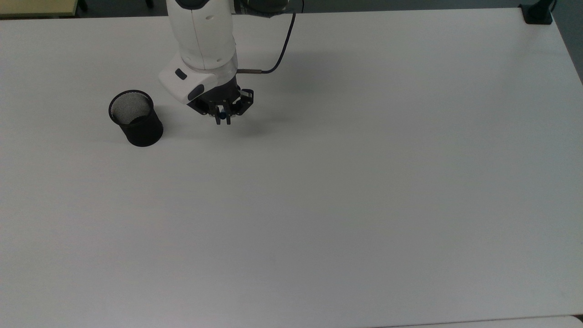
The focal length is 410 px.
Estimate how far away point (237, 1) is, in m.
0.602
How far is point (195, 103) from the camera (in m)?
0.769
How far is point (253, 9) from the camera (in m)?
0.615
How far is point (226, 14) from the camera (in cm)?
55.1
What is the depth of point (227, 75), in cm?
65.3
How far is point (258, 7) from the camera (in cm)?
60.9
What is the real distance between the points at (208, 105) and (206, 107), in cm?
3.8
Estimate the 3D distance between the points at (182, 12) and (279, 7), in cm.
16.3
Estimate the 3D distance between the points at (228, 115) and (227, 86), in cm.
12.3
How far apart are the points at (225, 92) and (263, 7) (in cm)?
16.1
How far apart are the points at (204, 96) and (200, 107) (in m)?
0.079
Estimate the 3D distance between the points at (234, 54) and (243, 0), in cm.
8.1
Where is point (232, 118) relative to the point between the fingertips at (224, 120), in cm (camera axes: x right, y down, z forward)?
1.9, -0.2, -1.9
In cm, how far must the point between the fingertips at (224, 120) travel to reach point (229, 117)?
3.4
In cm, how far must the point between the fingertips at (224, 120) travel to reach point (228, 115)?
4.3
